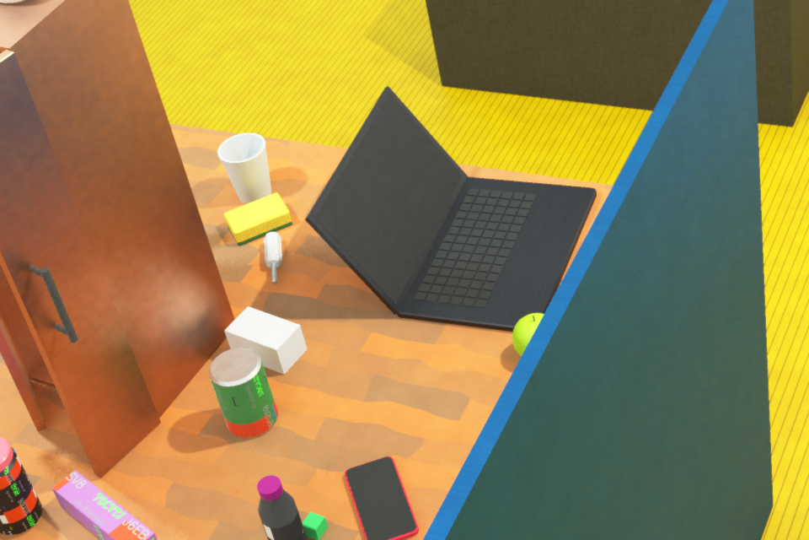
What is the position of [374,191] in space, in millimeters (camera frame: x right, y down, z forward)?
(-45, -117, 2391)

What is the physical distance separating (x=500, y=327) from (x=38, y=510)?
0.690 meters

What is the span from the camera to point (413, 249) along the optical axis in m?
2.412

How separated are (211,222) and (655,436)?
2.907ft

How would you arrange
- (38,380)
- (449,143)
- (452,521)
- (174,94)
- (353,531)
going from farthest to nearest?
(174,94) > (449,143) > (38,380) > (353,531) > (452,521)

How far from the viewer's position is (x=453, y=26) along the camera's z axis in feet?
12.783

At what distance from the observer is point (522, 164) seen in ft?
12.281

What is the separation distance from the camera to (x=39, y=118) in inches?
75.77

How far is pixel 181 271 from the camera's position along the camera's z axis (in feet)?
7.396

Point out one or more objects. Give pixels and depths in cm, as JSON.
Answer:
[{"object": "box", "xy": [267, 338], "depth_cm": 229.2}, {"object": "bottle", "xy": [279, 511], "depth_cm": 196.6}]

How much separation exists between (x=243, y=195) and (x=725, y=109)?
846 millimetres

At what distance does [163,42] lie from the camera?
4454 millimetres

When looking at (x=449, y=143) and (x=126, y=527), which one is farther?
(x=449, y=143)

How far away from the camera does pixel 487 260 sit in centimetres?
239.5

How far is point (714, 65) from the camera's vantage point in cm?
205.4

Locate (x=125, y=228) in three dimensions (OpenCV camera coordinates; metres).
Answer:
(-0.372, -0.056, 2.125)

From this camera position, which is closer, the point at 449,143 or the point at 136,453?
the point at 136,453

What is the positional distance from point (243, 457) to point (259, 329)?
0.685 ft
